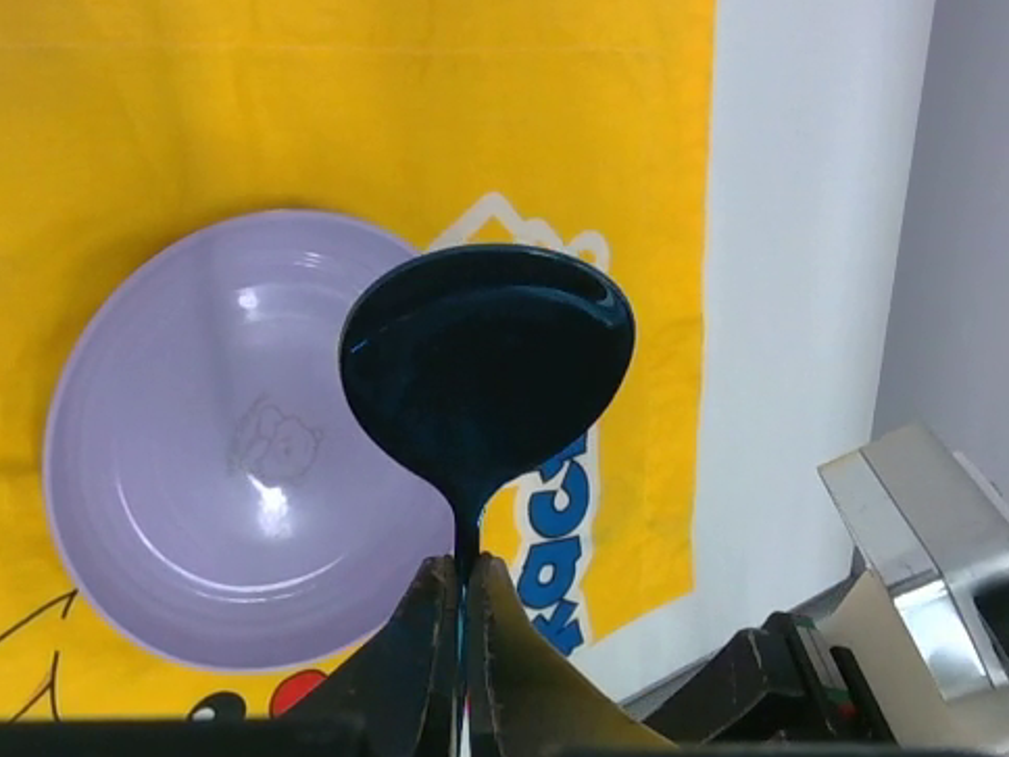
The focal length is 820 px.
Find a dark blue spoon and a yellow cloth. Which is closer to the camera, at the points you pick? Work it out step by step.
Dark blue spoon: pixel (484, 353), depth ≈ 11.8 cm
Yellow cloth: pixel (3, 134), depth ≈ 27.0 cm
Compare the depths: 11.8 < 27.0
Closer: dark blue spoon
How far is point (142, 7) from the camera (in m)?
0.28
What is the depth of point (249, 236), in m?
0.31
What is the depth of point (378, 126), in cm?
34.1
